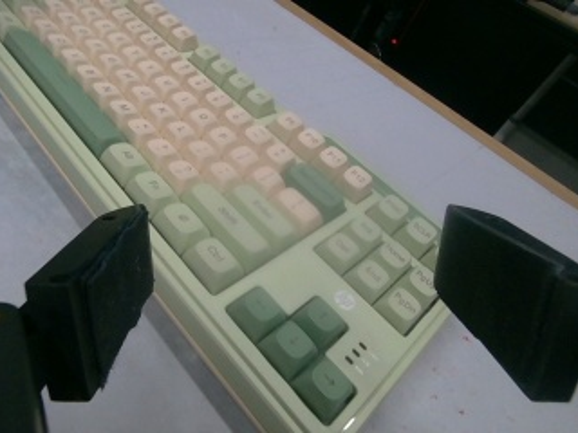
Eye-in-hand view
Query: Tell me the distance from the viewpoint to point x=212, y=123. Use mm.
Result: 227 millimeters
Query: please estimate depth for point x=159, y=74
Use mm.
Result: 246 millimeters
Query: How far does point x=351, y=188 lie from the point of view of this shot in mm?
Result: 223 millimeters
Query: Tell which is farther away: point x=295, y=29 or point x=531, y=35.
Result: point x=531, y=35
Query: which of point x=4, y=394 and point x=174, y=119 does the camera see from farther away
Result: point x=174, y=119
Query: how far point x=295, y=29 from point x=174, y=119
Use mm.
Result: 324 millimeters
